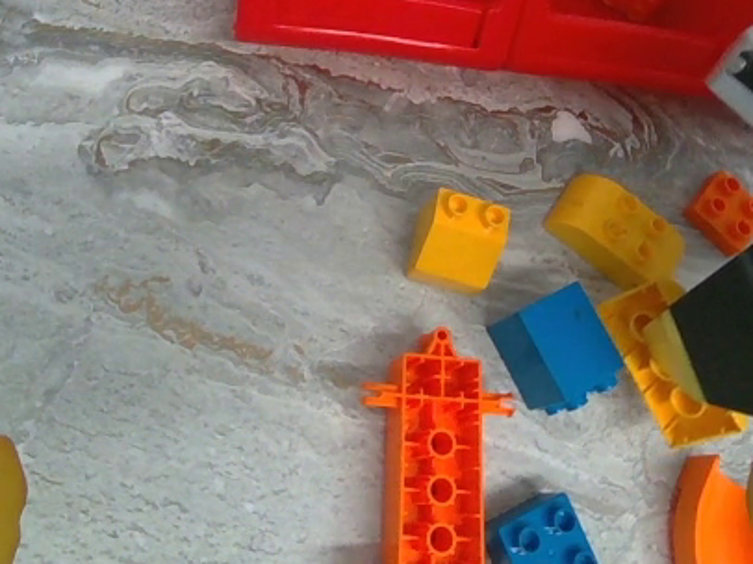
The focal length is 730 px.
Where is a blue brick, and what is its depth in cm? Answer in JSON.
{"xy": [559, 353], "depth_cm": 28.1}
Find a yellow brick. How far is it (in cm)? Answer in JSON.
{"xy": [460, 236], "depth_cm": 29.3}
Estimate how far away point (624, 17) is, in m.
0.393
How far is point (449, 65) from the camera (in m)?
0.328
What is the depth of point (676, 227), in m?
0.356
